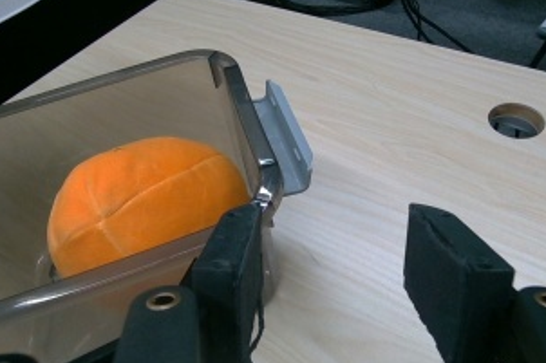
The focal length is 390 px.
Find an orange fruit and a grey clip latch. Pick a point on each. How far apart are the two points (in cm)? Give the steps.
Orange fruit: pixel (134, 199), depth: about 19.8 cm
Grey clip latch: pixel (290, 139), depth: about 23.8 cm
Difference across the image: about 8.6 cm
Depth difference = 23.8 - 19.8 = 4.0 cm
Total distance = sqrt(difference across the image^2 + depth difference^2) = sqrt(8.6^2 + 4.0^2) = 9.5 cm
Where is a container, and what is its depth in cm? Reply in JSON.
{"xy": [98, 91], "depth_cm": 26.7}
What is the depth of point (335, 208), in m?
0.337
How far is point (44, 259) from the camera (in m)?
0.338
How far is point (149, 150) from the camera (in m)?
0.220
